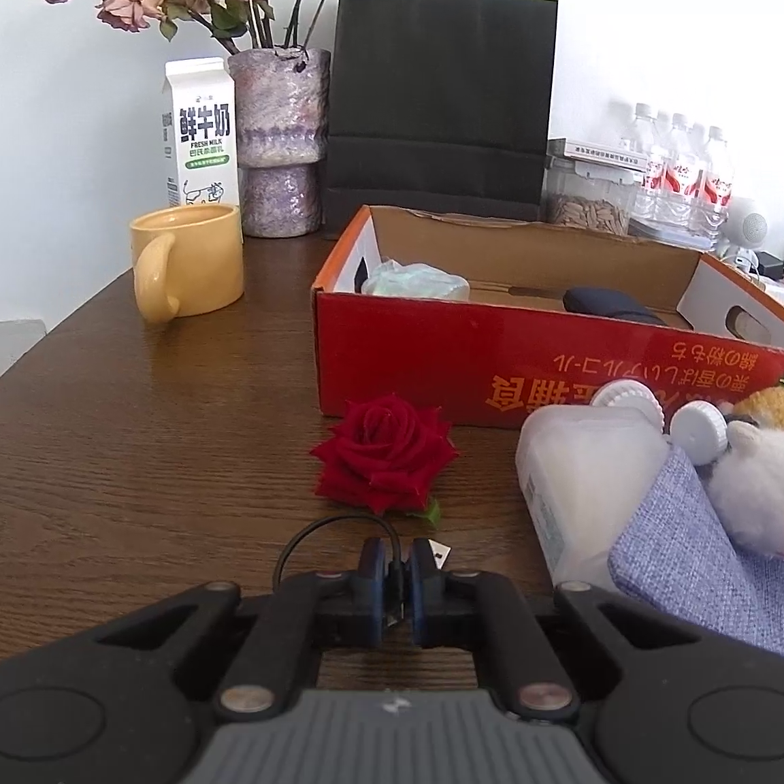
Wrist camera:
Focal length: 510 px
Prompt: Is the red rose @ (385, 463) narrow enough for a 100 millimetres grip?
Response: Yes

Prompt: Which direction must the red cardboard box @ (537, 359) be moved, horizontally, to be centred in the photograph?
Response: Left

Prompt: To get the red cardboard box @ (537, 359) over to the red rose @ (385, 463), would it have to go right or left in the image?
Response: Left

